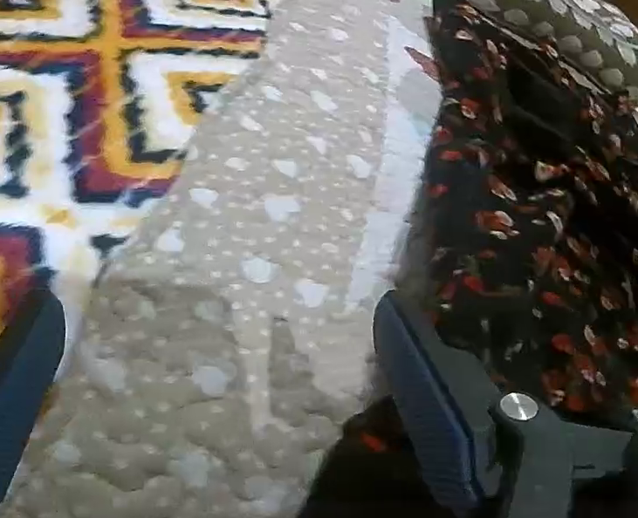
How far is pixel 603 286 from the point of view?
36.5 cm

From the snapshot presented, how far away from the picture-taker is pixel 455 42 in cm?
42.8

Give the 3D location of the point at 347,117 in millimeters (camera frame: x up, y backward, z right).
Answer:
(84, -316, 18)

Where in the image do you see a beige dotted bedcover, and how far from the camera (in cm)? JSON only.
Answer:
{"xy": [226, 358], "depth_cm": 19.0}

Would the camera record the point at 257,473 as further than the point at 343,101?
No

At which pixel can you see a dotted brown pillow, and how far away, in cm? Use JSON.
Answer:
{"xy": [540, 1], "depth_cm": 58.8}

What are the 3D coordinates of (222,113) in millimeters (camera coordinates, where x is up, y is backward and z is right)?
(74, -264, -49)

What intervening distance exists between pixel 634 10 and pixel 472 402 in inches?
128.80

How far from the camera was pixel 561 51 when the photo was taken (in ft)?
2.174

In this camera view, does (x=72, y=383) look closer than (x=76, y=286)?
Yes

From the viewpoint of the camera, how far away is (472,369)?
0.098 meters

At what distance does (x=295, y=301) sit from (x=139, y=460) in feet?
0.318

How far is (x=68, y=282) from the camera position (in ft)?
0.583

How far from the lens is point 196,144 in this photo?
242mm

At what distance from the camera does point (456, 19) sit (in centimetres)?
45.3

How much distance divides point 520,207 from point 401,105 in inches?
4.26

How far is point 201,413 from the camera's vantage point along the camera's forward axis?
0.171 metres

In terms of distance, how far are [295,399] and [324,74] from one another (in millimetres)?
217

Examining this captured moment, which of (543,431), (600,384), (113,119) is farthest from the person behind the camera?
(600,384)
